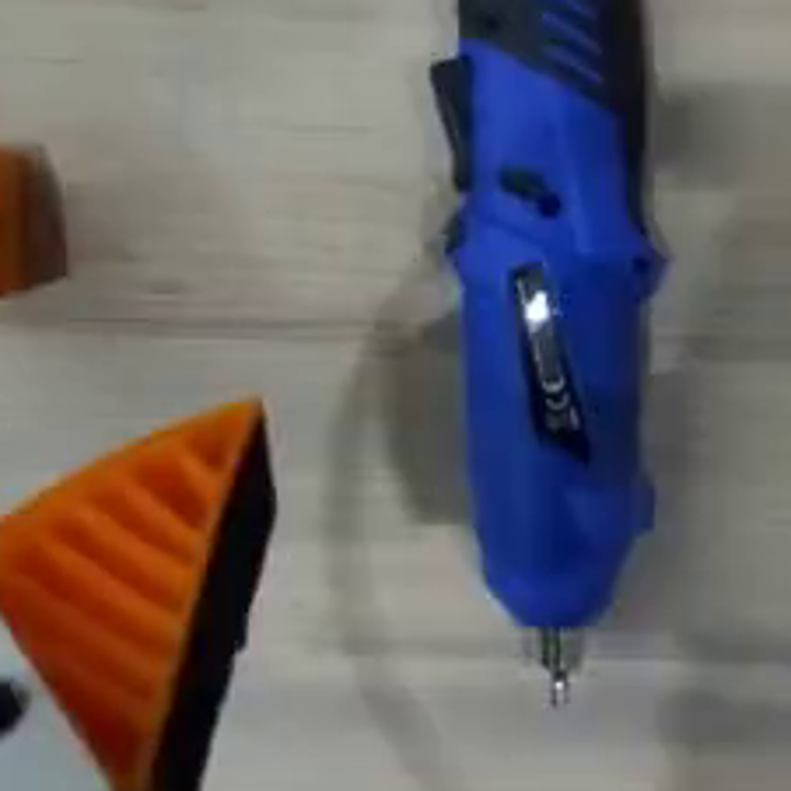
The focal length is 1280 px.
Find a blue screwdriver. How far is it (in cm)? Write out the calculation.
Pixel: (547, 75)
Opposite edges: (456, 275), (662, 259)
Size in the image = √((662 − 456)² + (275 − 259)²) = 207 px
True size ≈ 5.3 cm
Depth = focal length × true size / size in the image = 1280 × 5.3 / 207 = 32.8 cm
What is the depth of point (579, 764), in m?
0.374
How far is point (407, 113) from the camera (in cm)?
35.5
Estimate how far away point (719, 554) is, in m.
0.367
